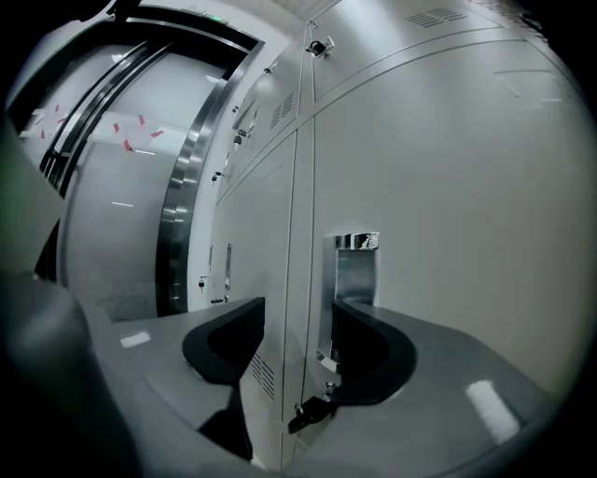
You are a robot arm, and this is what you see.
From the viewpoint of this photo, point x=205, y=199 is 61.0 centimetres away.
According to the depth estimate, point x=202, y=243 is 58.7 centimetres from the camera.
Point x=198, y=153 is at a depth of 60.8 centimetres.
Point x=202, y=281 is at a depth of 55.2 centimetres.
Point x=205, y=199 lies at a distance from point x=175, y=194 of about 18.3 centimetres.
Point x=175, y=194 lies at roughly 57.5 centimetres from the camera.
